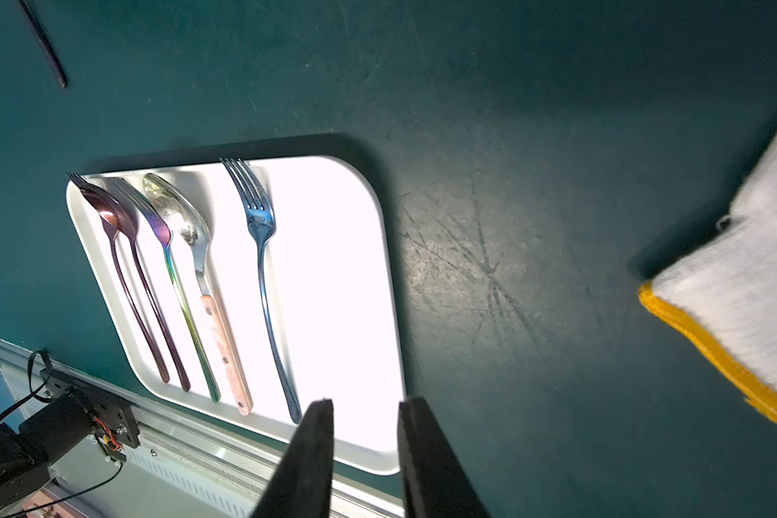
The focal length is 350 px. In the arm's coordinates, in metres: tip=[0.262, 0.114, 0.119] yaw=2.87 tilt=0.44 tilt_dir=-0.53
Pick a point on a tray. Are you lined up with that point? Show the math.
Tray: at (326, 251)
Spot straight below the gripper: (453, 263)
Gap right in the picture ~ -0.078 m
Gap up in the picture ~ -0.007 m (measured in the arm's xy plane; from this camera angle, the point appears above the landing spot)
Picture right, in the arm's axes = (cos(yaw), sin(yaw)) = (cos(2.87), sin(2.87)) = (-0.963, 0.268)
Picture up, in the arm's axes = (-sin(yaw), cos(yaw)) = (-0.268, -0.963)
Move = gap right * picture right + gap up * picture up = -0.078 * (-0.963, 0.268) + (-0.007) * (-0.268, -0.963) = (0.077, -0.014) m
New position = tip + move = (0.262, 0.114) + (0.077, -0.014) = (0.339, 0.100) m
Length of the move = sqrt(0.077**2 + (-0.014)**2) = 0.078 m
Lined up (within 0.02 m)? 0.078 >= 0.02, so no
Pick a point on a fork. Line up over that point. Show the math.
Fork: at (253, 193)
Spot straight below the gripper: (453, 263)
Gap right in the picture ~ -0.128 m
Gap up in the picture ~ 0.024 m
Picture right, in the arm's axes = (cos(yaw), sin(yaw)) = (cos(2.87), sin(2.87)) = (-0.963, 0.268)
Picture up, in the arm's axes = (-sin(yaw), cos(yaw)) = (-0.268, -0.963)
Move = gap right * picture right + gap up * picture up = -0.128 * (-0.963, 0.268) + 0.024 * (-0.268, -0.963) = (0.117, -0.057) m
New position = tip + move = (0.262, 0.114) + (0.117, -0.057) = (0.379, 0.057) m
Length of the move = sqrt(0.117**2 + (-0.057)**2) = 0.130 m
Lined up before moving (within 0.02 m)? 0.130 >= 0.02, so no
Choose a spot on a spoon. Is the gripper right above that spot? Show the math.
Spoon: at (173, 206)
Spot straight below the gripper: (453, 263)
Gap right in the picture ~ -0.197 m
Gap up in the picture ~ 0.010 m
Picture right, in the arm's axes = (cos(yaw), sin(yaw)) = (cos(2.87), sin(2.87)) = (-0.963, 0.268)
Picture up, in the arm's axes = (-sin(yaw), cos(yaw)) = (-0.268, -0.963)
Move = gap right * picture right + gap up * picture up = -0.197 * (-0.963, 0.268) + 0.010 * (-0.268, -0.963) = (0.187, -0.062) m
New position = tip + move = (0.262, 0.114) + (0.187, -0.062) = (0.449, 0.052) m
Length of the move = sqrt(0.187**2 + (-0.062)**2) = 0.197 m
Lined up (within 0.02 m)? 0.197 >= 0.02, so no
